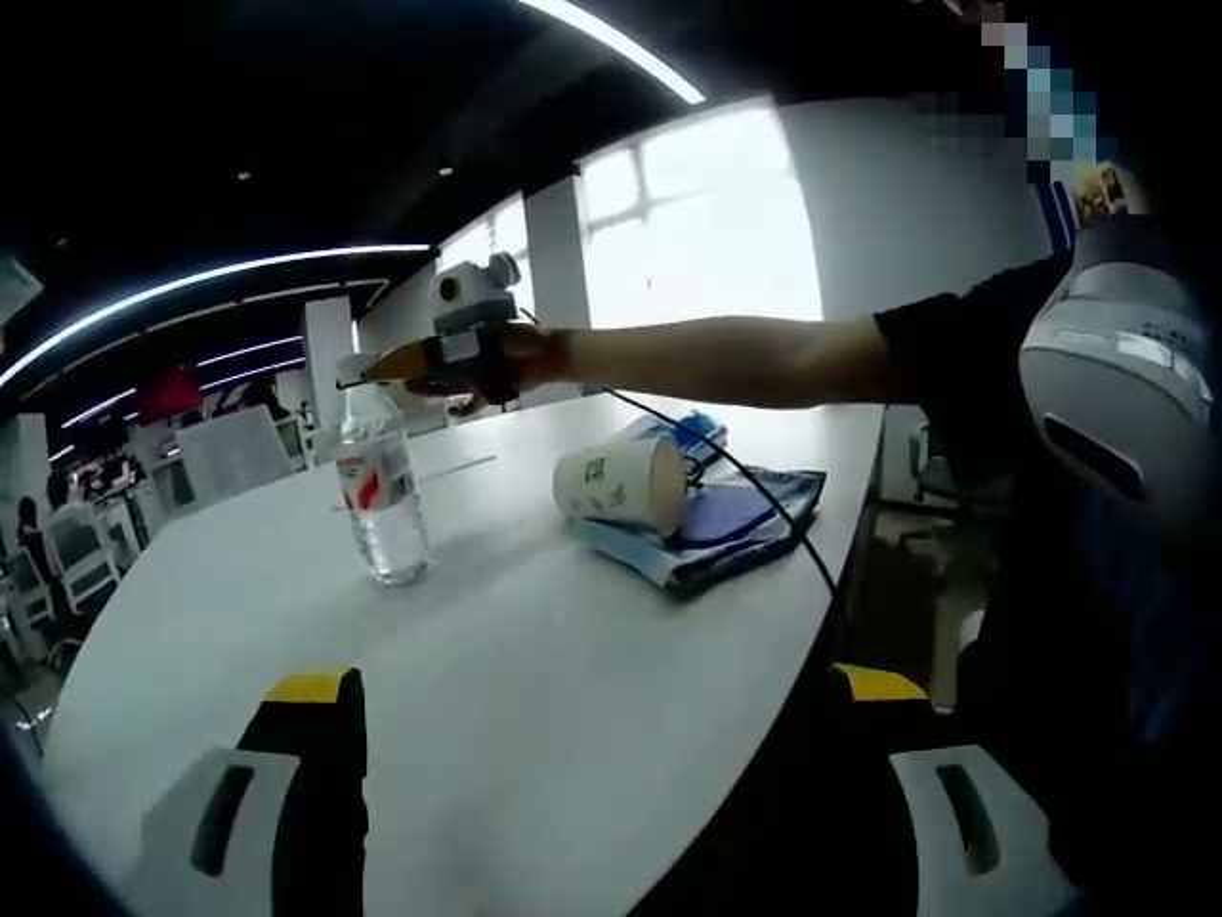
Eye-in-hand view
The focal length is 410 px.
Which side of the paper cup at [613, 482], left or right as the camera sees it, would you poke so that it slides farther from the bottle at [371, 438]?
Answer:
Left.
Which way would you flick the paper cup at [613, 482], left or right from the camera's view, to widen its gap to the bottle at [371, 438]?
Answer:
Right.
